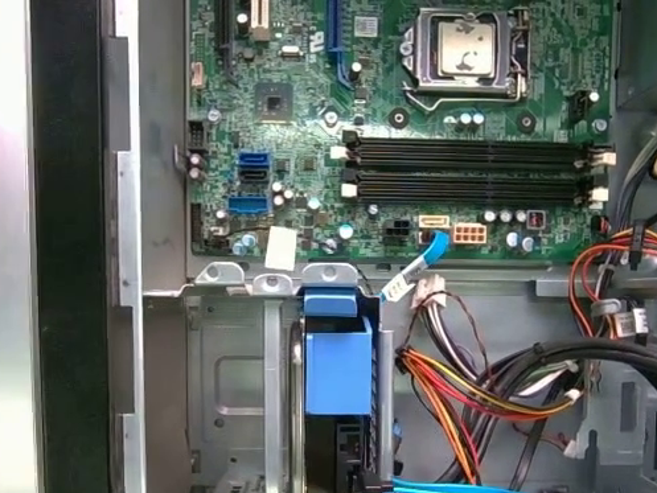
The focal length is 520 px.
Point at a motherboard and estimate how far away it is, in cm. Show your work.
Position in the image: (368, 126)
Opposite edges: (189, 130), (607, 130)
Span in the image = 607 - 189 = 418 px
Real span ≈ 24.3 cm
Depth = focal length * real span / span in the image = 520 * 24.3 / 418 = 30.2 cm
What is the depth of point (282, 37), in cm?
29.7
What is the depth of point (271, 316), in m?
0.168
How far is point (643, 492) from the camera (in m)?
0.279
